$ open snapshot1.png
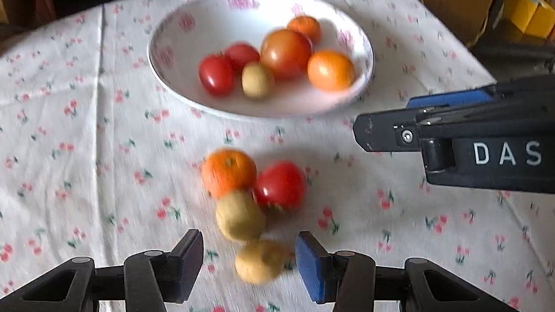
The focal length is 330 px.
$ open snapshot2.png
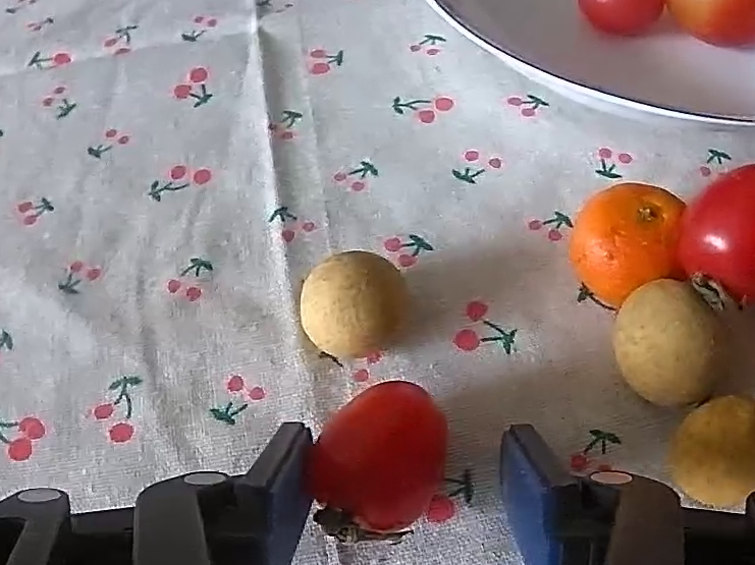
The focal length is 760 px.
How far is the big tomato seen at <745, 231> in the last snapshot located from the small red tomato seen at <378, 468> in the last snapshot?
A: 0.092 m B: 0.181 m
A: 0.092 m
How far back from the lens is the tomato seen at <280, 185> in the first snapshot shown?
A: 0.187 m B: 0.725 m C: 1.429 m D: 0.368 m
A: 0.187 m
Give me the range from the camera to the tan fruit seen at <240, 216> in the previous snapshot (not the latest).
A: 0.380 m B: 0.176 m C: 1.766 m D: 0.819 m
B: 0.176 m
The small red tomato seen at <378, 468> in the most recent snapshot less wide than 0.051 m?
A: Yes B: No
A: Yes
